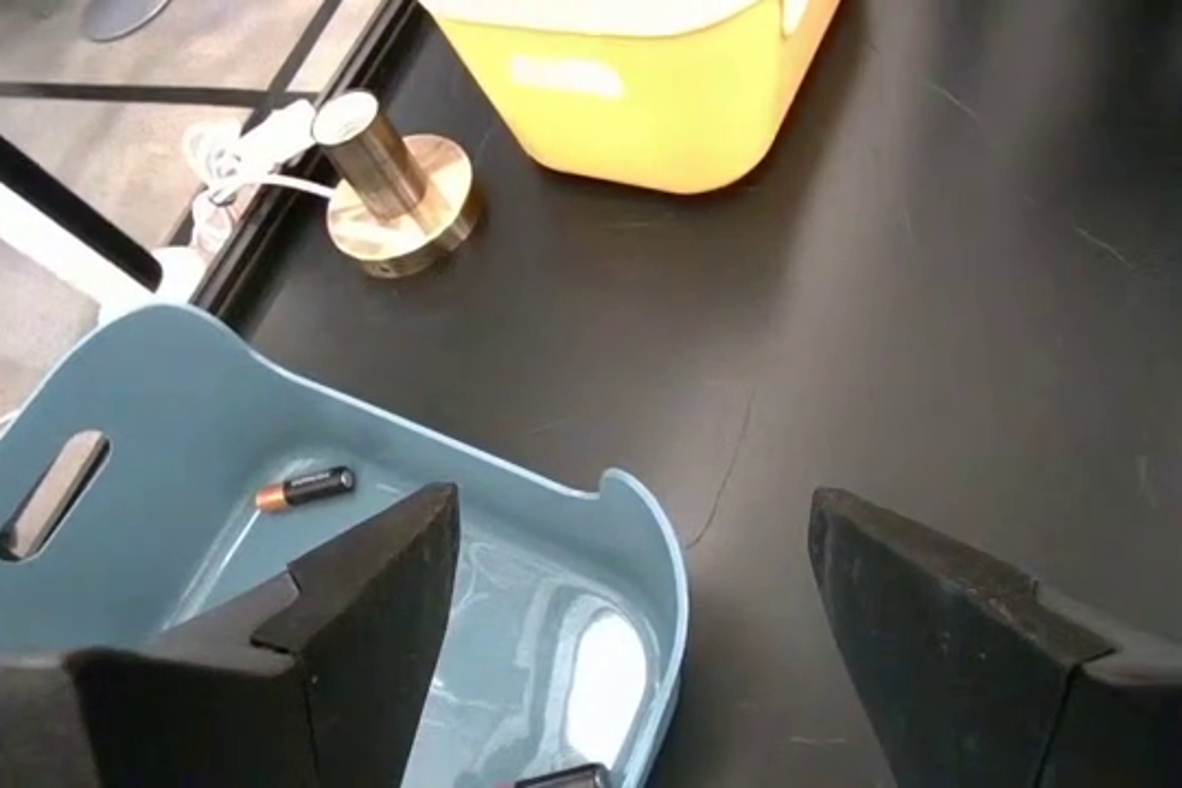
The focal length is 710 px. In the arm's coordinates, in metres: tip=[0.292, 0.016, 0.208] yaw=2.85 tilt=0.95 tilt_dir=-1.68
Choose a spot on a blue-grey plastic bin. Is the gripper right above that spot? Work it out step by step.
Blue-grey plastic bin: pixel (552, 697)
Going straight down, the gripper lands at: (734, 731)
Offset right in the picture ~ -0.075 m
Offset up in the picture ~ 0.015 m
Picture right, in the arm's axes = (cos(yaw), sin(yaw)) = (cos(2.85), sin(2.85)) = (-0.958, 0.287)
Picture up, in the arm's axes = (-sin(yaw), cos(yaw)) = (-0.287, -0.958)
Move = offset right * picture right + offset up * picture up = -0.075 * (-0.958, 0.287) + 0.015 * (-0.287, -0.958) = (0.068, -0.036) m
New position = tip + move = (0.292, 0.016) + (0.068, -0.036) = (0.360, -0.020) m
Distance to move = sqrt(0.068**2 + (-0.036)**2) = 0.077 m
Lined up (within 0.02 m)? 0.077 >= 0.02, so no
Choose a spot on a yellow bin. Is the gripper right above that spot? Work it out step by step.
Yellow bin: pixel (640, 88)
Going straight down, the gripper lands at: (734, 731)
Offset right in the picture ~ -0.003 m
Offset up in the picture ~ 0.282 m
Picture right, in the arm's axes = (cos(yaw), sin(yaw)) = (cos(2.85), sin(2.85)) = (-0.958, 0.287)
Picture up, in the arm's axes = (-sin(yaw), cos(yaw)) = (-0.287, -0.958)
Move = offset right * picture right + offset up * picture up = -0.003 * (-0.958, 0.287) + 0.282 * (-0.287, -0.958) = (-0.078, -0.271) m
New position = tip + move = (0.292, 0.016) + (-0.078, -0.271) = (0.214, -0.255) m
Distance to move = sqrt((-0.078)**2 + (-0.271)**2) = 0.282 m
Lined up (within 0.02 m)? 0.282 >= 0.02, so no
